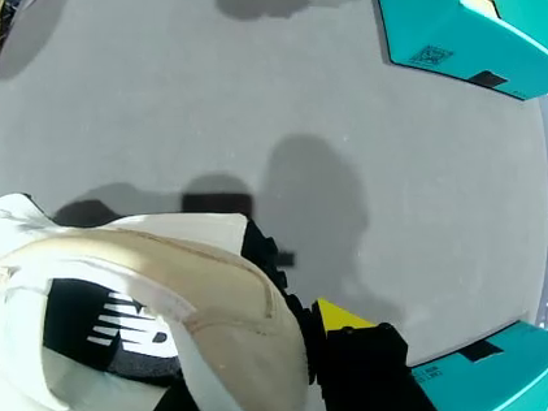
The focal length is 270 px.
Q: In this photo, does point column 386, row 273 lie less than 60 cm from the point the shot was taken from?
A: Yep
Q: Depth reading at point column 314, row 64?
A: 27.5 cm
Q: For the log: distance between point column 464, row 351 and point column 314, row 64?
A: 43.6 cm
